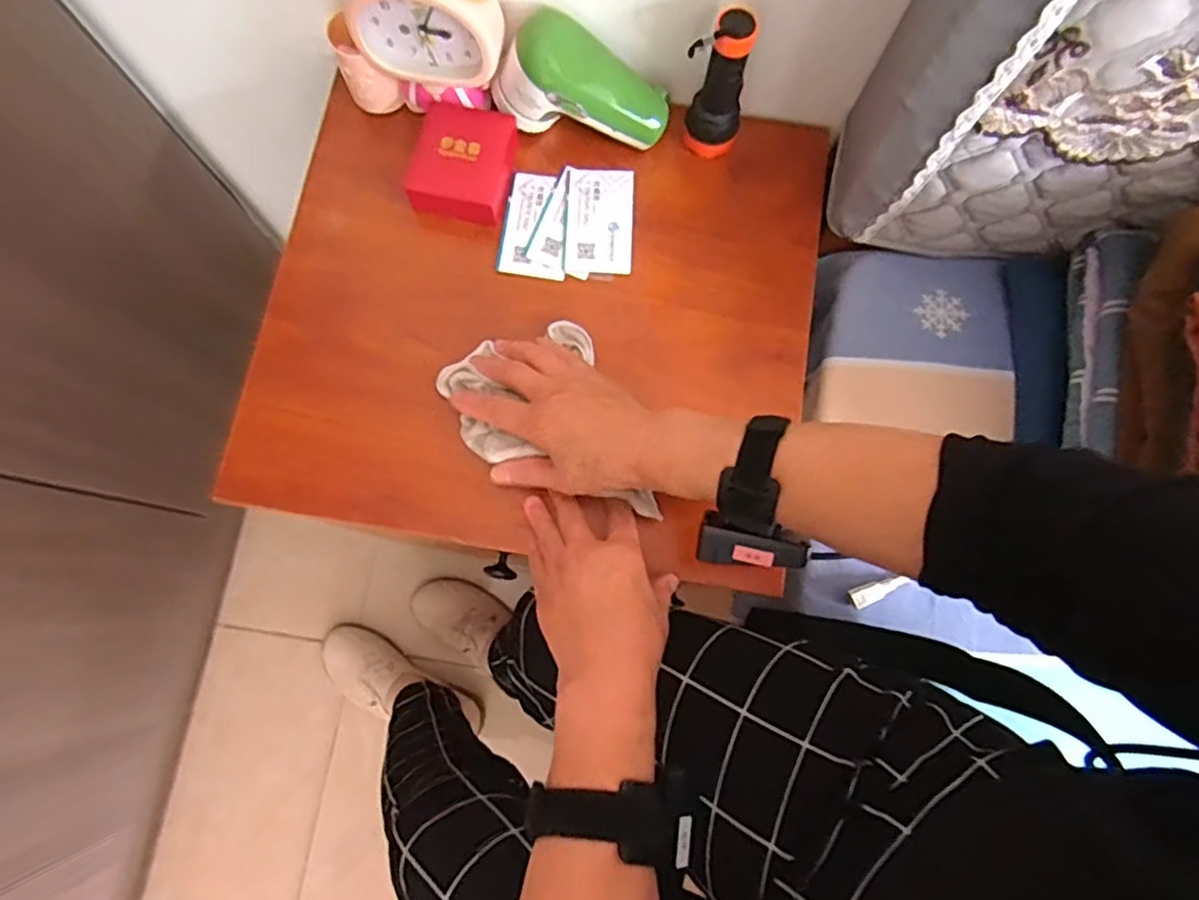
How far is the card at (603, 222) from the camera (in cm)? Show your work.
Edges: (602, 169), (598, 275)
Real size ~ 8.7 cm
Apparent size = sqrt((602 - 598)**2 + (275 - 169)**2) = 106 px
Focal length ~ 660 px
Distance = focal length * real size / apparent size = 660 * 8.7 / 106 = 54.2 cm
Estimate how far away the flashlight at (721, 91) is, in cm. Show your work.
Edges: (731, 5), (701, 157)
Real size ~ 11.6 cm
Apparent size = sqrt((731 - 701)**2 + (157 - 5)**2) = 155 px
Distance = focal length * real size / apparent size = 660 * 11.6 / 155 = 49.4 cm
